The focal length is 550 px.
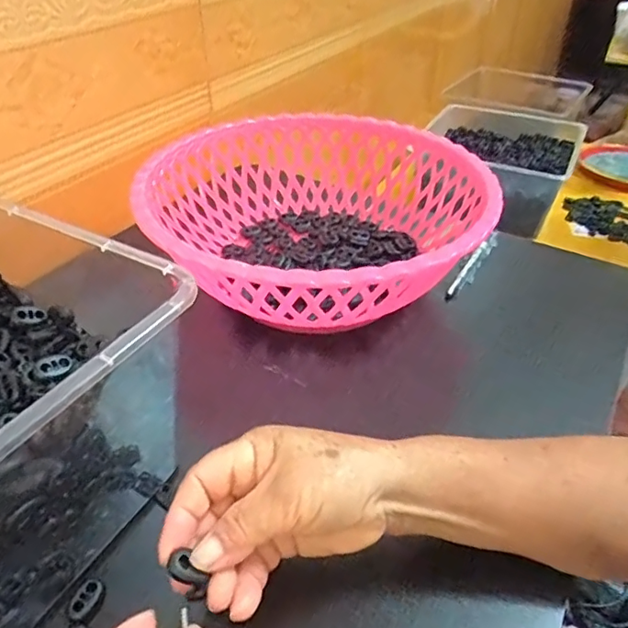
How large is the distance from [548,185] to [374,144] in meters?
0.502

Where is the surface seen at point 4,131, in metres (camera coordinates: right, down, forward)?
(-0.264, -0.156, 0.466)

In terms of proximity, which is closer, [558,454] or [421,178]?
[558,454]

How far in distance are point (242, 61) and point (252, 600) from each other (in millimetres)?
626

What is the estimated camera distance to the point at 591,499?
0.919 ft

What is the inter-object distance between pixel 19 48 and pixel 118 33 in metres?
0.106

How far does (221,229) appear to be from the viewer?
1.802ft

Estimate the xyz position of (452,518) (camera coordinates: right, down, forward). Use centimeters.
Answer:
(7.1, 10.4, 27.9)

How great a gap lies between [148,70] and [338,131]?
208mm

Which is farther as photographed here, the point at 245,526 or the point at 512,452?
the point at 512,452

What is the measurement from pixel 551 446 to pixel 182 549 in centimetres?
20.1

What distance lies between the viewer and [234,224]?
0.562 meters

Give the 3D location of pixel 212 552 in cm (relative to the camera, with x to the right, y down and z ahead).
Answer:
(-4.6, 10.9, 25.0)

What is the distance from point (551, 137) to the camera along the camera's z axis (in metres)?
1.047

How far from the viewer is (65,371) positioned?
1.020 ft

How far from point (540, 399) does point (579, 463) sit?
0.979m

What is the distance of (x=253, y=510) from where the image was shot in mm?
253

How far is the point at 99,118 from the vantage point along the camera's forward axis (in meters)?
0.538

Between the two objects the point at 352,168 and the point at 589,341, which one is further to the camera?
the point at 589,341

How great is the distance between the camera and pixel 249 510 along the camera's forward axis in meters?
0.254

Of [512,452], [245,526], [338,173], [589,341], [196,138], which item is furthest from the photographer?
[589,341]

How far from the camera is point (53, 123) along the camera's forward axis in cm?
50.2

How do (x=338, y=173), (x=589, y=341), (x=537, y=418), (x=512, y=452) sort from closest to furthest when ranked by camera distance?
(x=512, y=452), (x=338, y=173), (x=589, y=341), (x=537, y=418)
